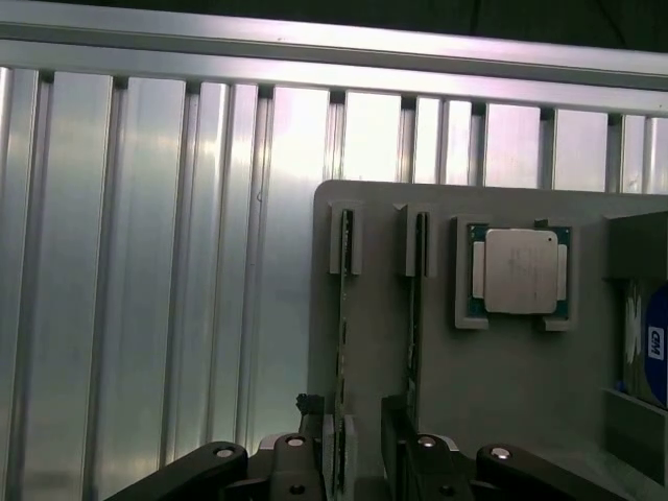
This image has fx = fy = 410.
If the photo is flipped horizontally, on which side of the square silver processor would the grey holder block at x=637, y=425 appear: right or left?
=> left
If a spotlight crossed the photo starting at the right edge, would it light the square silver processor before or after lighting the centre?
=> before
Measuring distance in pixels from the image's bottom edge, which of the square silver processor or the grey holder block at x=637, y=425 is closer?
=> the grey holder block
